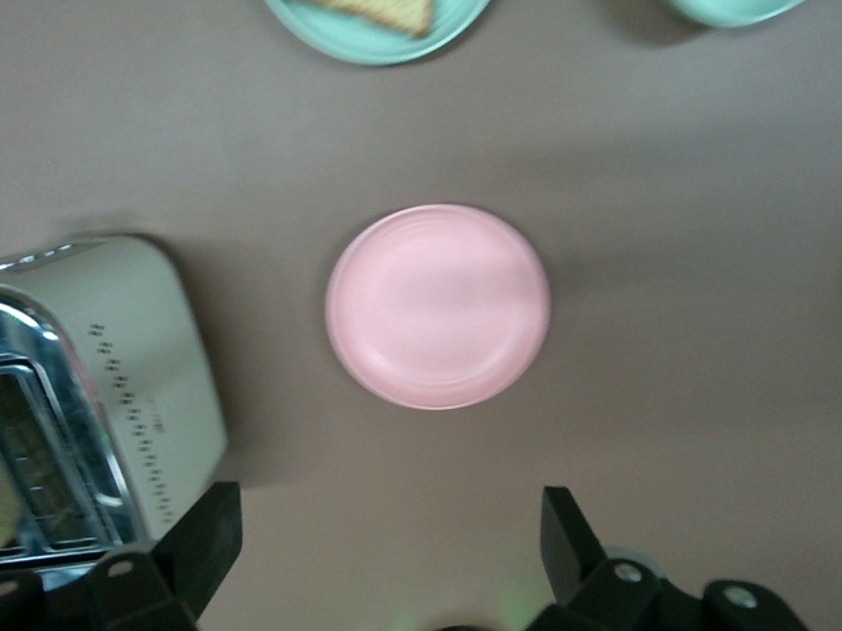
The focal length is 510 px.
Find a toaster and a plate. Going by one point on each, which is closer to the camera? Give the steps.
Toaster: pixel (112, 427), depth ≈ 33.8 cm
Plate: pixel (437, 308), depth ≈ 48.6 cm
Depths: 33.8 < 48.6
Closer: toaster
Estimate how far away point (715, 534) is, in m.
0.59
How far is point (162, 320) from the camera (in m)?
0.41
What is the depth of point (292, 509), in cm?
56.5
